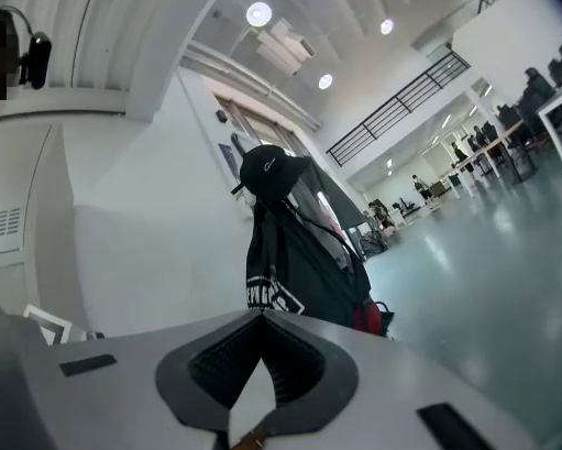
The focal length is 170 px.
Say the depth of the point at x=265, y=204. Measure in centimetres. 49.5 cm
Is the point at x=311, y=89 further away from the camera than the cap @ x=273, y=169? Yes
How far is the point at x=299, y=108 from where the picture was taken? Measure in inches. 183.0 in
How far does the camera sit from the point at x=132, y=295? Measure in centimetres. 50.0 cm
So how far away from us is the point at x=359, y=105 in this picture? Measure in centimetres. 472.6 cm
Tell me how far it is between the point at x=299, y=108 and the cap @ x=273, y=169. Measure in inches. 216.1 in
